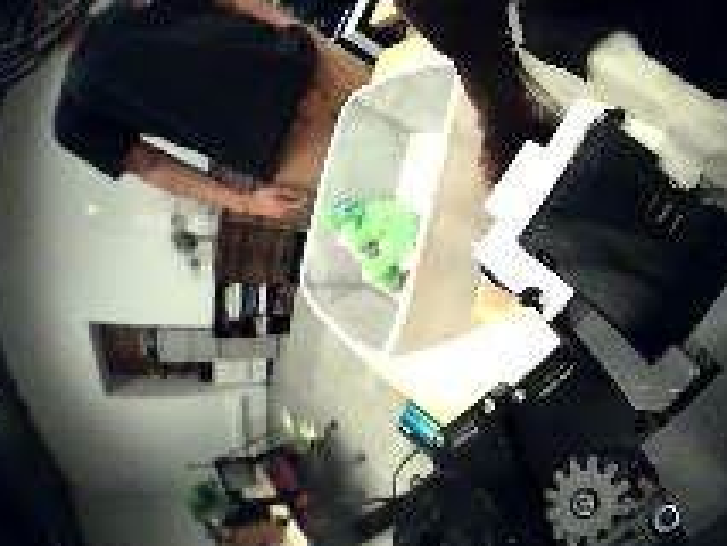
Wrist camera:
1. Say how far the spot at pixel <233, 336> is from the spot at pixel <312, 360>. Answer in m.
0.90
2. Say how far the spot at pixel <274, 366> is from the spot at pixel <472, 322>. Answer in m.
3.47
3. Say how far the spot at pixel <383, 455> is from the spot at pixel <274, 312>. Answer in m.
1.80
4. Is the spot at pixel <383, 455> nearer the camera than the spot at pixel <472, 322> is?
no
5. Is the spot at pixel <274, 366> nearer the camera than the spot at pixel <233, 336>, or is it the reverse?
spot at pixel <233, 336>
6. Depth to the spot at pixel <312, 360>, please. Answer in m.
2.48
7. Camera-to-spot at pixel <274, 312> range? Answer in m.
2.82
8. Is distance camera to the spot at pixel <291, 411> smaller than 4 meters?
yes
